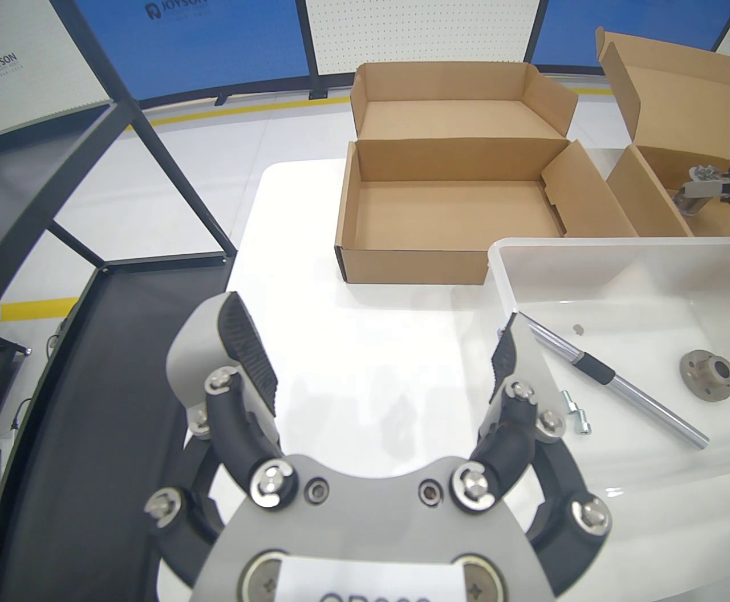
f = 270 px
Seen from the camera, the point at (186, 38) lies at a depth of 52 in.
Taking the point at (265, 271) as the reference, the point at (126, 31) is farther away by 34 in.
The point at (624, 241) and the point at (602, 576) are 11 in apart.
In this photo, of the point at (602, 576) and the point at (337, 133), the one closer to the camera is the point at (602, 576).
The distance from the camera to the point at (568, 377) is 11 in.
